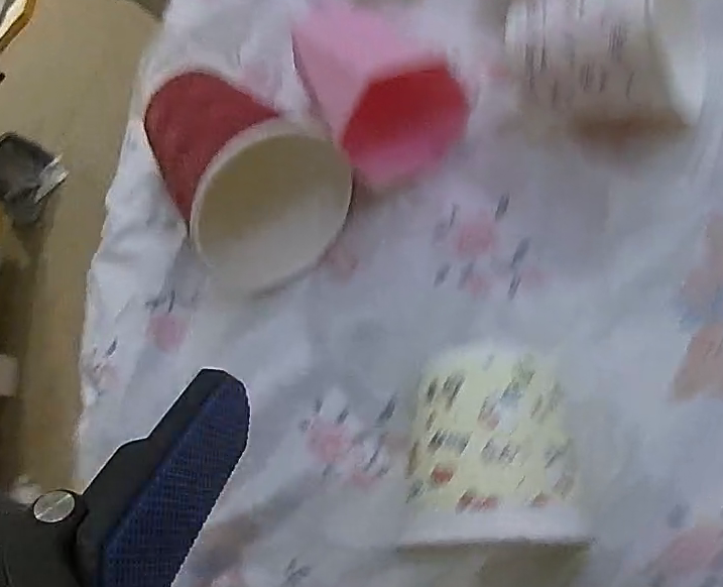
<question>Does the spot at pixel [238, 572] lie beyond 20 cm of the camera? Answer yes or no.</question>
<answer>Yes</answer>
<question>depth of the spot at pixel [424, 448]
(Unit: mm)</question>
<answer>207</answer>
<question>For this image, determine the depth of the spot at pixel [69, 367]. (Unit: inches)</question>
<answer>50.9</answer>
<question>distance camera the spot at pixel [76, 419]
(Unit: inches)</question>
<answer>49.1</answer>
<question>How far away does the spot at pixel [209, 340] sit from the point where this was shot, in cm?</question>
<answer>33.8</answer>
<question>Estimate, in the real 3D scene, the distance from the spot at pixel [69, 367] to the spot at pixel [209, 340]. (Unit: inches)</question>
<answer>44.4</answer>
